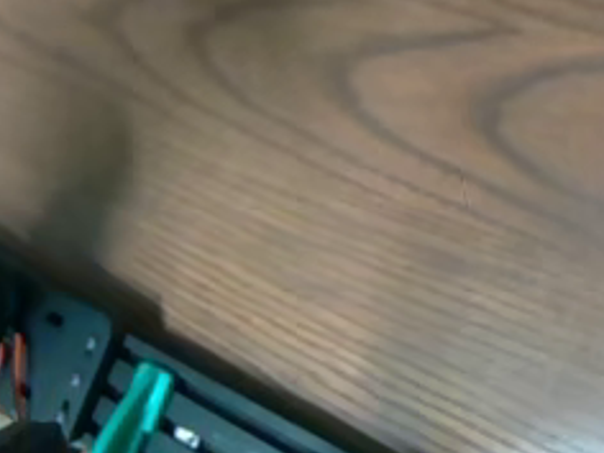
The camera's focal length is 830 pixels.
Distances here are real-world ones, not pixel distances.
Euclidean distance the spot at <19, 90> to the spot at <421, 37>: 32 cm
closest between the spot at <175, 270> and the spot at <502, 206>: the spot at <502, 206>
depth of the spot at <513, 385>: 34 cm
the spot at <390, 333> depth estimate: 38 cm
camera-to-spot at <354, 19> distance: 44 cm
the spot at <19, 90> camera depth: 61 cm
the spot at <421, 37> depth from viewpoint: 41 cm
